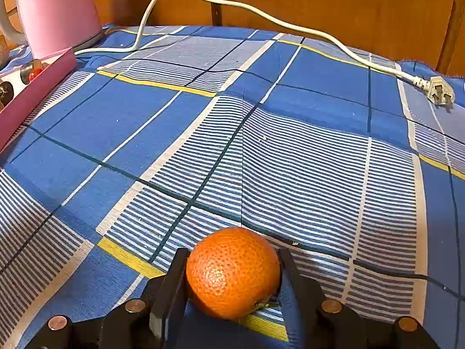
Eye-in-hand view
Which wording, farther from or closer to, turns 'the three-pin plug is ___ the lens than the bright orange mandarin at 233,273' into a correct statement?
farther from
Which side edge of the image, left or right, would the three-pin plug reach first if pushed sideways along the shortest route out?
right
If an outpainting tool extended the scene outward past the bright orange mandarin at 233,273, away from the three-pin plug, which border would grow, right or left?
left
